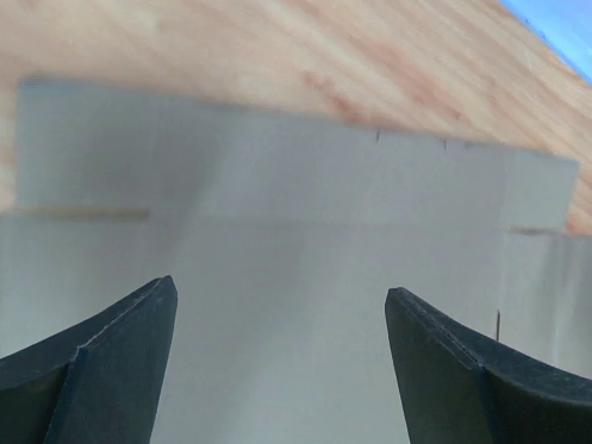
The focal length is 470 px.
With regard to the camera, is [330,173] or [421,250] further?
[421,250]

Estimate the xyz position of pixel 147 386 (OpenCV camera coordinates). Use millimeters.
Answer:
(-39, 44, 120)

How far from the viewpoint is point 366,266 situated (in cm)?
29.0

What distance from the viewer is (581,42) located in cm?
38.0

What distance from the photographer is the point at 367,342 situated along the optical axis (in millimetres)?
291

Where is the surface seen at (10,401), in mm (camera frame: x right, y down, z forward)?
(-38, 24, 60)

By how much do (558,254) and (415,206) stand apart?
157mm

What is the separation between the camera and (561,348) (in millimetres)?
386

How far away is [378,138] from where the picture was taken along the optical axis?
293mm

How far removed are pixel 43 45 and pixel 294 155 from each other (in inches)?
5.27

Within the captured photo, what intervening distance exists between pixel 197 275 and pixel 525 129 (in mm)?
274

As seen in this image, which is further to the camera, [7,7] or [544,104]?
[544,104]

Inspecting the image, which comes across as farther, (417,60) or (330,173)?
(417,60)

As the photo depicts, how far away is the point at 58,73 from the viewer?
0.207m

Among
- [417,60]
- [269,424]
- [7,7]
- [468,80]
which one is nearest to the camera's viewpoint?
[7,7]

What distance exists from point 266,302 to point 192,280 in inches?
1.75

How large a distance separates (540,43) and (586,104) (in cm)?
7.4

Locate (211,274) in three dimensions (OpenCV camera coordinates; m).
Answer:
(-0.044, 0.027, 0.242)

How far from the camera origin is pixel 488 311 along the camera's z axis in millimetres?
343

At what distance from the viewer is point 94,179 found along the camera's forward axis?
0.704ft

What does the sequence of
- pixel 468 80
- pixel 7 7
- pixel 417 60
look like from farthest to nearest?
1. pixel 468 80
2. pixel 417 60
3. pixel 7 7

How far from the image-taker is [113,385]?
0.096 m

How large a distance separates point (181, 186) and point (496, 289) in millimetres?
244
